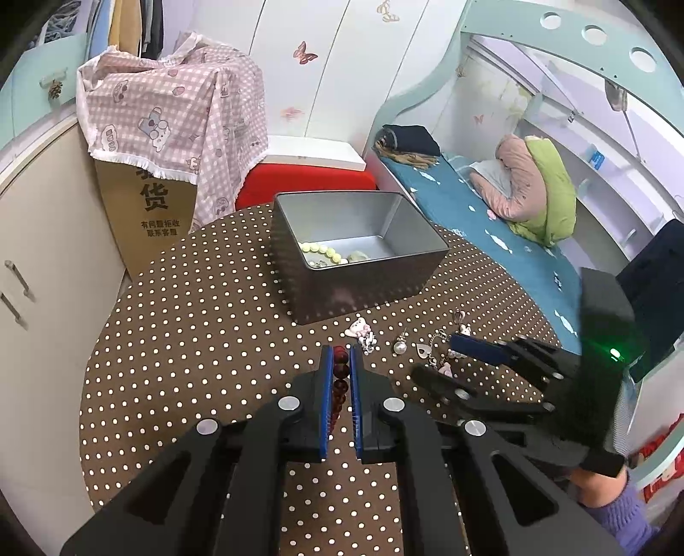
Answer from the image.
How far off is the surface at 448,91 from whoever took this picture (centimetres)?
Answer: about 123.0 centimetres
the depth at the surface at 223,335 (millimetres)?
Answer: about 194 millimetres
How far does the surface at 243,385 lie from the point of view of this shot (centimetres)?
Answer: about 17.4 centimetres
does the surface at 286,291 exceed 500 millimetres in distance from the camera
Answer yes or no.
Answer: no
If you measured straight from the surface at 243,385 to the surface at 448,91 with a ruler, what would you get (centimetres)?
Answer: about 182.7 centimetres
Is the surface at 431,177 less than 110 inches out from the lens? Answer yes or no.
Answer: yes
